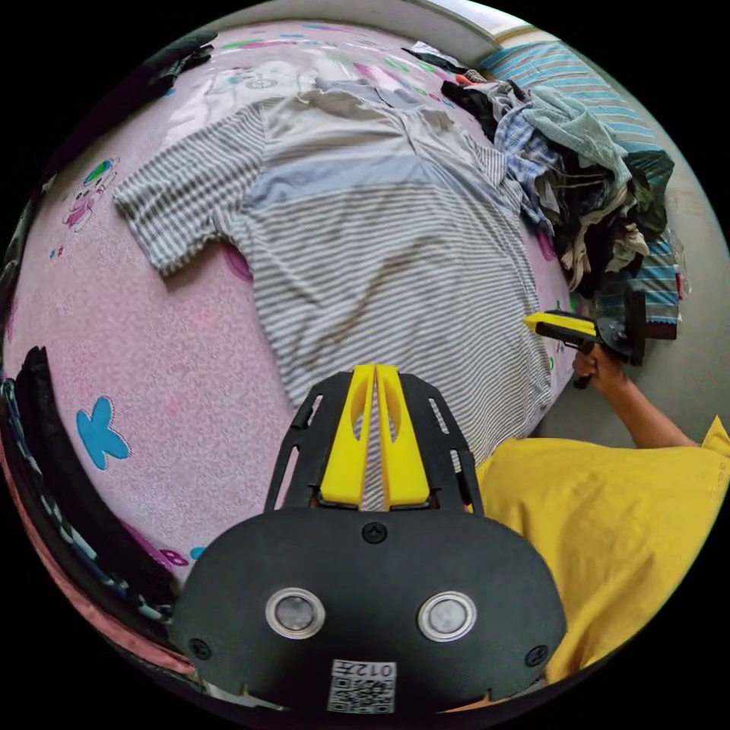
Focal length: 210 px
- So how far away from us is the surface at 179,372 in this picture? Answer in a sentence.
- Seen from the camera, the surface at 179,372 lies at a depth of 0.177 metres.
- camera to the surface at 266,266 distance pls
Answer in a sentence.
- From the viewpoint of this photo, the surface at 266,266 is 0.199 metres away.
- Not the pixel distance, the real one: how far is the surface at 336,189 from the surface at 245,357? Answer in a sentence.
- The vector from the surface at 336,189 to the surface at 245,357 has a length of 0.234 metres.
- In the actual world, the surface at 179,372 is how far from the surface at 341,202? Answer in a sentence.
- A string stretched from the surface at 179,372 to the surface at 341,202 would measure 0.276 metres.
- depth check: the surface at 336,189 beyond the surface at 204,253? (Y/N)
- Y
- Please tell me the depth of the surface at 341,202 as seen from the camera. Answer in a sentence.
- The range from the camera to the surface at 341,202 is 0.217 metres.
